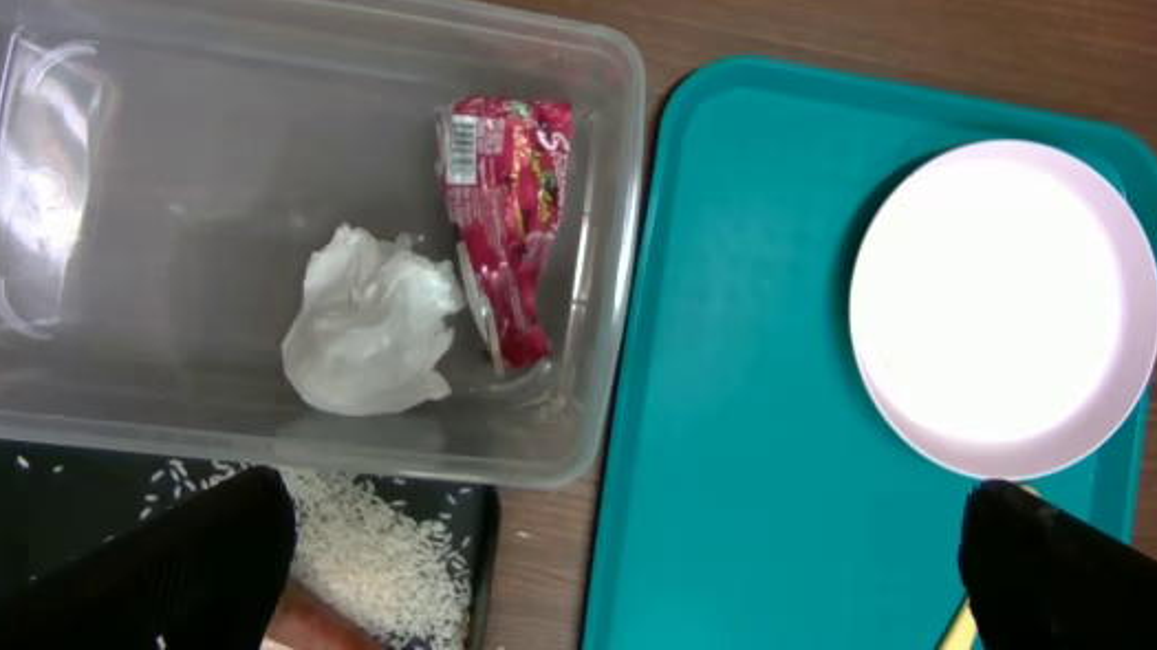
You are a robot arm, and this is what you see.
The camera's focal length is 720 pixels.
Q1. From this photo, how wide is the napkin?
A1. That'd be about 7.2 cm.

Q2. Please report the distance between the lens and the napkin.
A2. 31.5 cm, roughly.

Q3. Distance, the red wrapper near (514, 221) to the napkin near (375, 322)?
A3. approx 8.5 cm

